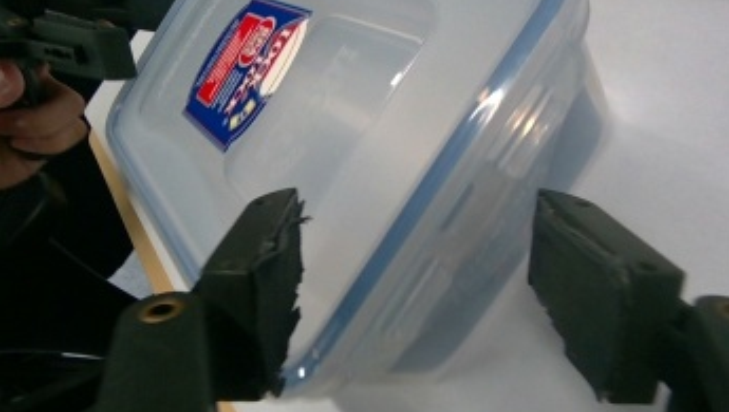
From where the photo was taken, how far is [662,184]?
0.422ft

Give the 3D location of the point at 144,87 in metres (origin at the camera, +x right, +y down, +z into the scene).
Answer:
(-0.099, -0.053, 0.207)

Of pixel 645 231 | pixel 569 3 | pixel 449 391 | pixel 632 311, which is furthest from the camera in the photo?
pixel 449 391

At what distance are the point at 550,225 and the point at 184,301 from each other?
0.07m

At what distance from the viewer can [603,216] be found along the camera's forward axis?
85 millimetres

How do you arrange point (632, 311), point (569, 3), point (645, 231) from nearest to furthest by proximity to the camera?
point (632, 311) → point (569, 3) → point (645, 231)

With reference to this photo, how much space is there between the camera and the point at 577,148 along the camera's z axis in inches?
5.79

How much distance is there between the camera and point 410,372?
159mm

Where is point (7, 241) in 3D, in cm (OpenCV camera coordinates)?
(-29.6, 3.0, 38.7)

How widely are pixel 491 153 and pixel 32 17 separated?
268mm

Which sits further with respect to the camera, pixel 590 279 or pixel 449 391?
pixel 449 391

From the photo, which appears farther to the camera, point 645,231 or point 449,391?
point 449,391

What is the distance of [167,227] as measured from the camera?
158 mm

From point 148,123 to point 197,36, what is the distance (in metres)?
0.04

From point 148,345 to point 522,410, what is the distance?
11.2cm

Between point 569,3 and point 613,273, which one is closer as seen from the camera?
point 613,273

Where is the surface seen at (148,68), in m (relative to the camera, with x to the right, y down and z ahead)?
(-0.097, -0.062, 0.209)

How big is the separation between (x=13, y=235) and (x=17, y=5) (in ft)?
0.74

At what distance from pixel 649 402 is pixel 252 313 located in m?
0.06

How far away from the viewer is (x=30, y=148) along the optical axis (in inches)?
10.70

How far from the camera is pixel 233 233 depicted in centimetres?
7.8

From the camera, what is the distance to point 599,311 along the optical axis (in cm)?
7.4

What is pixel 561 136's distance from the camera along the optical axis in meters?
0.15
